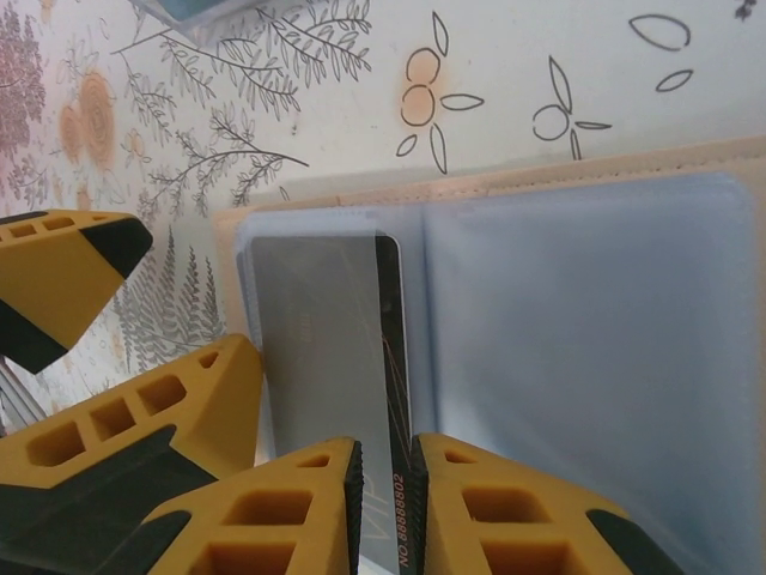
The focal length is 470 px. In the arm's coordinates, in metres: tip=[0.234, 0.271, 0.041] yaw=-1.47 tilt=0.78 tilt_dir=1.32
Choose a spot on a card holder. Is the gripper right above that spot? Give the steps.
Card holder: pixel (575, 312)
Going straight down, the gripper lands at: (461, 412)
Gap right in the image ≈ 0.024 m
Gap up in the image ≈ 0.030 m
Image right, in the arm's axes = (cos(yaw), sin(yaw)) = (cos(-1.47), sin(-1.47)) = (0.101, -0.995)
Image up, in the arm's axes = (-sin(yaw), cos(yaw)) = (0.995, 0.101)
Move = gap right × image right + gap up × image up = 0.024 × (0.101, -0.995) + 0.030 × (0.995, 0.101) = (0.032, -0.021) m
Target = tip + move = (0.234, 0.271) + (0.032, -0.021) = (0.266, 0.250) m
Length of the move = √(0.032² + (-0.021)²) = 0.038 m
Lined up (within 0.02 m)? 0.038 ≥ 0.02, so no
